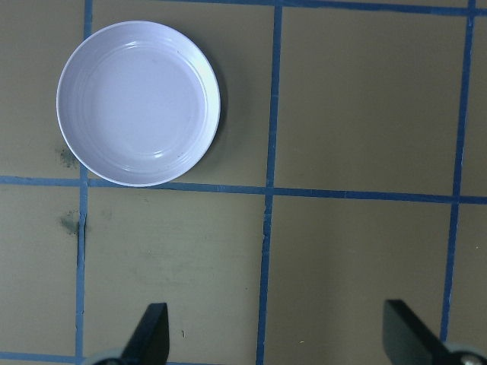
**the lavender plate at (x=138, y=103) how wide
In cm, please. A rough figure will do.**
20 centimeters

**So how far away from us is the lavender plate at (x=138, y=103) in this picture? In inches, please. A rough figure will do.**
18 inches

